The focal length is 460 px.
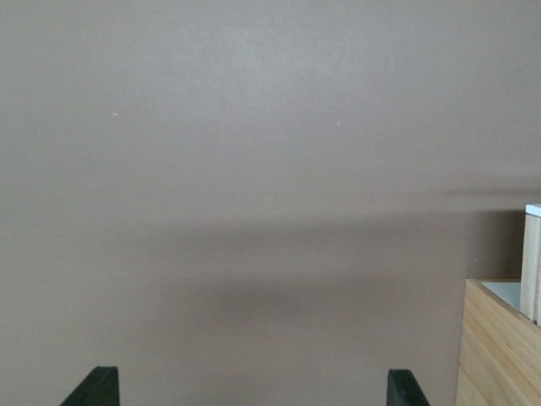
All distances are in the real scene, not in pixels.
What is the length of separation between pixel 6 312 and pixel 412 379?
0.643 metres

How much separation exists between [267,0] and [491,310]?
0.462 m

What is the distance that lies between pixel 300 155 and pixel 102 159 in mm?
253

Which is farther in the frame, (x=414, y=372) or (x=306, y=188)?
(x=414, y=372)

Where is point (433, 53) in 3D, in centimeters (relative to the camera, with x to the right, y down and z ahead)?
(20.4, -18.7, 56.2)

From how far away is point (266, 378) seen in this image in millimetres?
642

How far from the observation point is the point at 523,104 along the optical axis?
0.572 meters

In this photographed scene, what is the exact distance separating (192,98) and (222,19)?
0.336ft

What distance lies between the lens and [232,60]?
56.7 cm

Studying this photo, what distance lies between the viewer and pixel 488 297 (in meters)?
0.549

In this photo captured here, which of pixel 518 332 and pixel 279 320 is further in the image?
pixel 279 320

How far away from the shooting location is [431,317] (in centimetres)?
62.6

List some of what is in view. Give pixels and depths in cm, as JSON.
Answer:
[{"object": "box", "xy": [516, 388], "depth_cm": 48.1}]

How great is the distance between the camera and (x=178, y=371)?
2.103ft

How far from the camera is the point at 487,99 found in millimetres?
571

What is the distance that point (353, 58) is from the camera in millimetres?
564

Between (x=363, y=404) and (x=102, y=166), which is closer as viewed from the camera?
(x=102, y=166)

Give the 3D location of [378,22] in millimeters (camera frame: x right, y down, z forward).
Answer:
(132, -221, 556)
